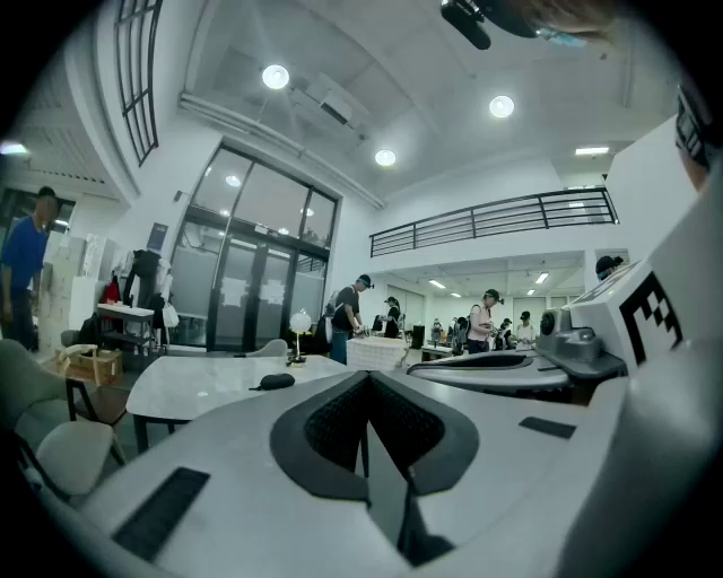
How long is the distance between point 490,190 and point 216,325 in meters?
6.453

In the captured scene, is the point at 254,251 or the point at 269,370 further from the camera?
the point at 254,251

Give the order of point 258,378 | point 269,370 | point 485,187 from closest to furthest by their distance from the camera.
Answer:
point 258,378 → point 269,370 → point 485,187

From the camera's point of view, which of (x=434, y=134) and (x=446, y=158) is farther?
(x=446, y=158)

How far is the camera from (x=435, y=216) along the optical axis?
12.720ft

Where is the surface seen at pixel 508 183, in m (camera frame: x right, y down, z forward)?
(3.146, -2.309, 2.736)

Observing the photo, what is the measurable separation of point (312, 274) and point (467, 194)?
14.197ft

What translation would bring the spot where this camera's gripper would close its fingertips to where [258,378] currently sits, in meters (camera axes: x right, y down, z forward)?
(-0.550, 0.405, 0.611)

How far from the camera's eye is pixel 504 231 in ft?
8.893

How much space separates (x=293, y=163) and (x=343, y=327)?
4.117m

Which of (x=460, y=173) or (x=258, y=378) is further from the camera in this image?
(x=460, y=173)

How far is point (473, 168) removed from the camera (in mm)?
3353

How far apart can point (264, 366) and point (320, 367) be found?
1.157ft

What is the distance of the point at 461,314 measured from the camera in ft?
20.248

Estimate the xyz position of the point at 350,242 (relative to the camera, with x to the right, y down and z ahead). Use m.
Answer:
(-0.424, -1.335, 4.821)

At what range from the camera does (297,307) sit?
3974mm

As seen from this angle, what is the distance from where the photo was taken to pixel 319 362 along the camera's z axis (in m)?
1.146

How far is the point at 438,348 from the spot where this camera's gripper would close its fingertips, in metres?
3.857

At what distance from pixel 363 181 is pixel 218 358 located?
5.428 metres

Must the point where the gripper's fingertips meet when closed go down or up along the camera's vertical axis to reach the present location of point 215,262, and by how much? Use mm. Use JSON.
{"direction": "up", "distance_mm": 560}

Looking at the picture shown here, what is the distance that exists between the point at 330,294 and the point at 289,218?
218.2 cm

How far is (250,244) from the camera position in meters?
3.211

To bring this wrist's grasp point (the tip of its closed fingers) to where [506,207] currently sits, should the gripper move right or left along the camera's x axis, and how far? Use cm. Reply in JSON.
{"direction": "right", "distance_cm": 293.8}

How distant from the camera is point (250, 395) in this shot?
55.5cm

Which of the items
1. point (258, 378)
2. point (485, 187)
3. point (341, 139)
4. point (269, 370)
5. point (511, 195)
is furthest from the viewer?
point (341, 139)

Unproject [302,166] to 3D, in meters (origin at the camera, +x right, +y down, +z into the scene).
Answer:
(-1.620, -3.127, 3.689)

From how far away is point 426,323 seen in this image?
7102 millimetres
